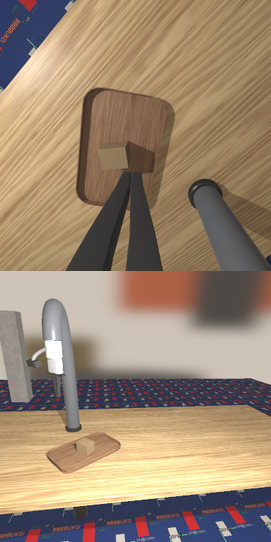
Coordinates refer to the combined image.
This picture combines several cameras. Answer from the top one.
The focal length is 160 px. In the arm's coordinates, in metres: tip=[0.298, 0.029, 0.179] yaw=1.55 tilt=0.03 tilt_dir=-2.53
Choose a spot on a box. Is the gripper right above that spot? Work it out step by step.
Box: at (114, 156)
Spot straight below the gripper: (143, 123)
Offset right in the picture: about -0.062 m
Offset up in the picture: about -0.067 m
Picture right, in the arm's axes = (cos(yaw), sin(yaw)) = (cos(1.55), sin(1.55)) = (0.021, 1.000)
Picture up, in the arm's axes = (-sin(yaw), cos(yaw)) = (-1.000, 0.021)
Move = offset right * picture right + offset up * picture up = -0.062 * (0.021, 1.000) + (-0.067) * (-1.000, 0.021) = (0.066, -0.063) m
Goal = tip + move = (0.298, 0.029) + (0.066, -0.063) = (0.364, -0.034) m
Length of the move = sqrt(0.066^2 + (-0.063)^2) = 0.091 m
Lined up (within 0.02 m)? 0.091 >= 0.02, so no
